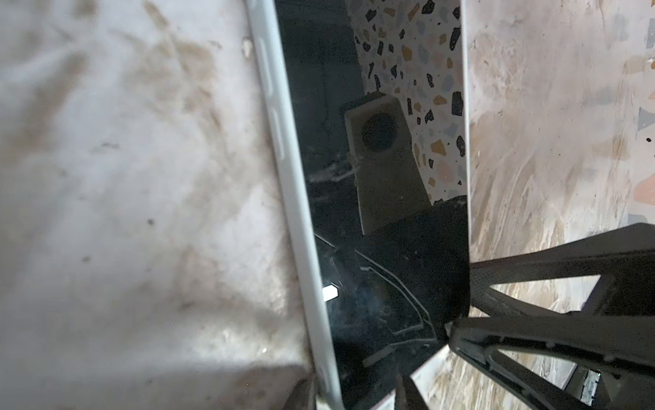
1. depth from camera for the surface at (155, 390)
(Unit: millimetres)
About 71 mm from the camera.
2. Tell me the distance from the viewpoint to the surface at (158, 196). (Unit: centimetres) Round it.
Looks like 7 cm.
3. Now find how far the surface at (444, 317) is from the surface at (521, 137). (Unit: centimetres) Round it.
They're about 12 cm apart.
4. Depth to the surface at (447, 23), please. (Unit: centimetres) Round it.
Depth: 9 cm.
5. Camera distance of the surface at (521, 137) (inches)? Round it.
Maybe 7 in.
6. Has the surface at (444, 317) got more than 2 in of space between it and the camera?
Yes
